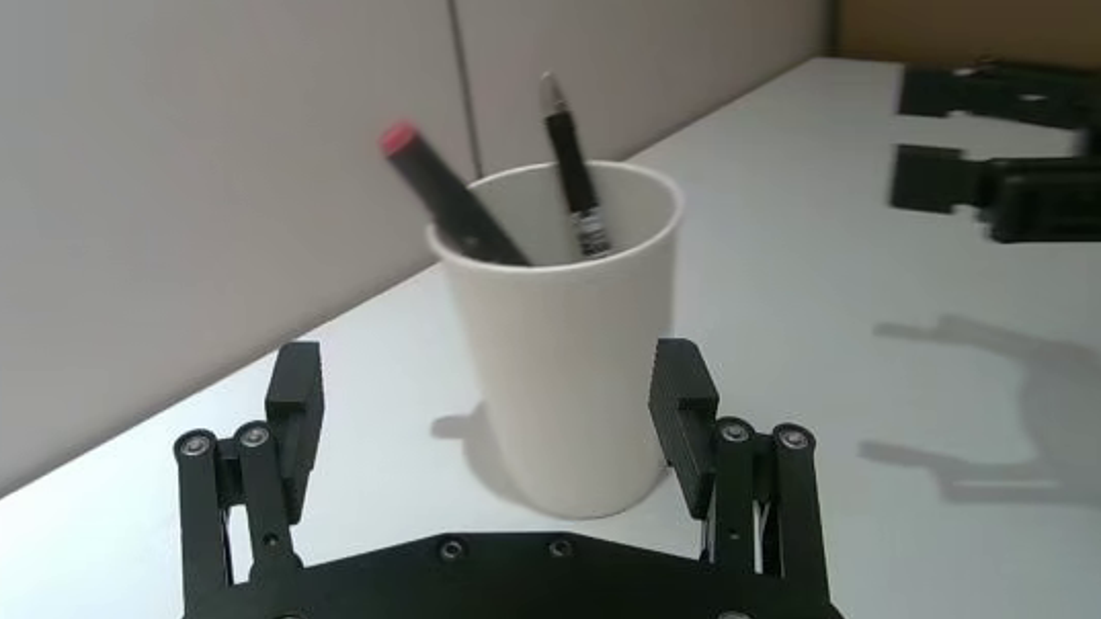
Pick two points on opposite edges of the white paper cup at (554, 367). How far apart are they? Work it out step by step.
Actual size ≈ 13.1 cm
Endpoints: (554, 167), (554, 513)
Size in the image = 513 - 167 = 346 px
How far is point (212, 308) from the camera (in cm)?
41.5
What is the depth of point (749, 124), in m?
0.645
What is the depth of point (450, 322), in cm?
43.9
